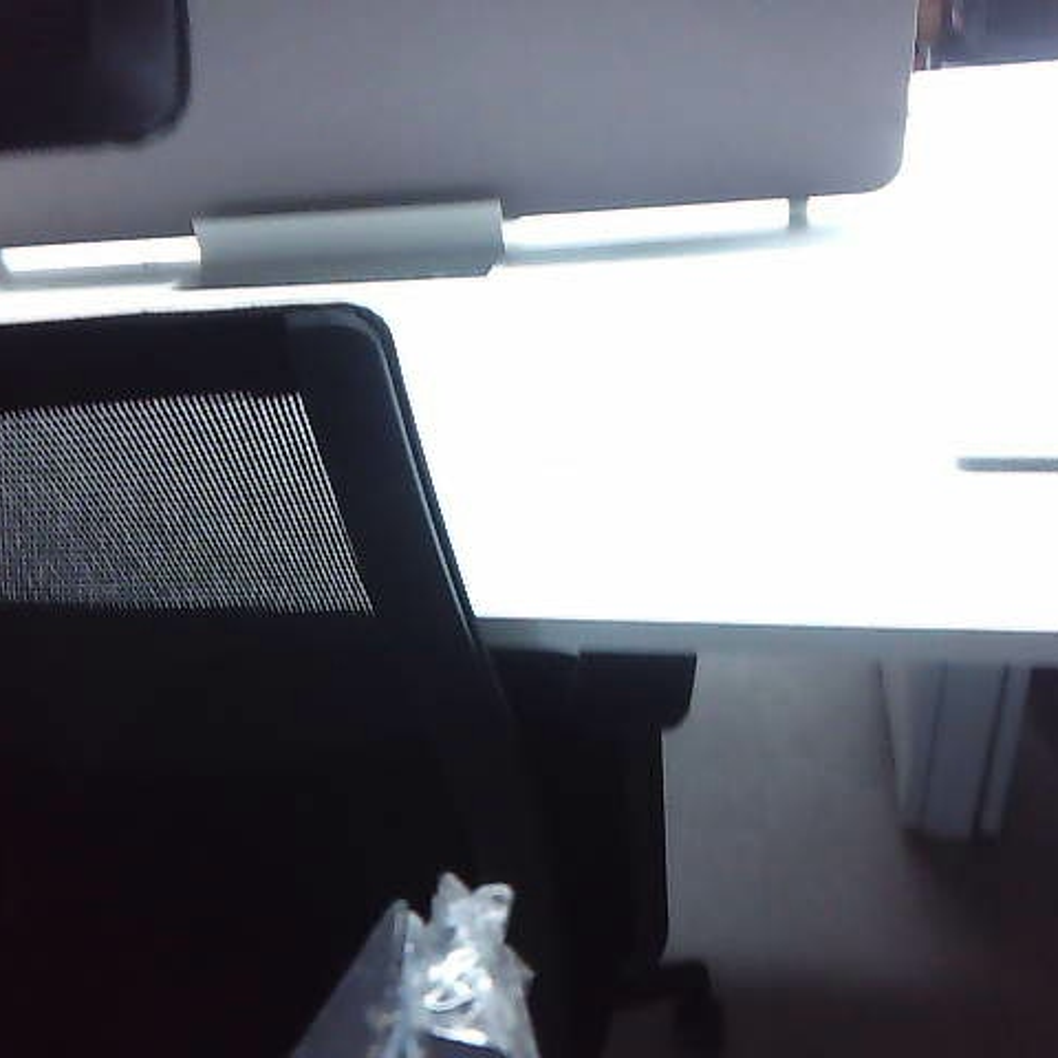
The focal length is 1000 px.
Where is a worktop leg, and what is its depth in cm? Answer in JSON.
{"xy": [955, 715], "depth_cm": 120.5}
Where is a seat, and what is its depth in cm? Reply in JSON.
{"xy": [137, 616], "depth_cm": 50.3}
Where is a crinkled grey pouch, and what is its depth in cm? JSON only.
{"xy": [430, 990], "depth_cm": 8.3}
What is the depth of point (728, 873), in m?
1.282
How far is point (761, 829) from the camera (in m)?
1.333
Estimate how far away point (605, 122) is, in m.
1.083
